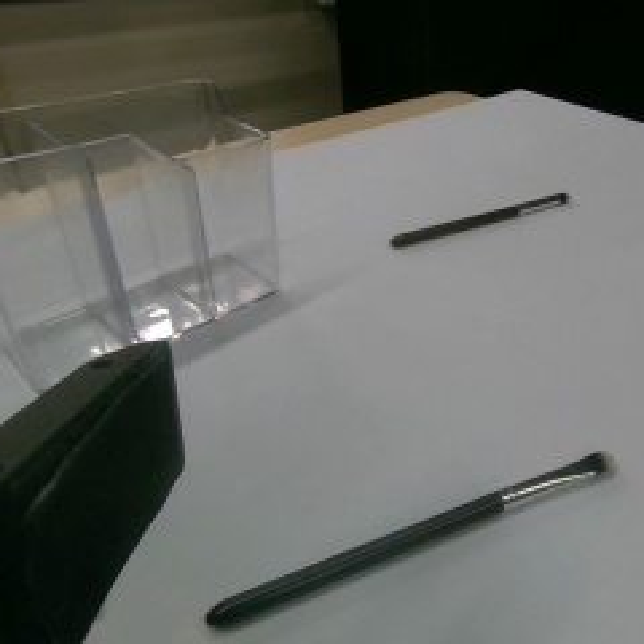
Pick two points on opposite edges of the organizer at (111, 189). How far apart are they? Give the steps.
True span ≈ 11.2 cm
Edge pixels: (73, 101), (166, 336)
Apparent span = √((166 - 73)² + (336 - 101)²) = 253 px
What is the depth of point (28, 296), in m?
0.220
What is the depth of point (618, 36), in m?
1.044
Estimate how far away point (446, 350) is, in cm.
28.4
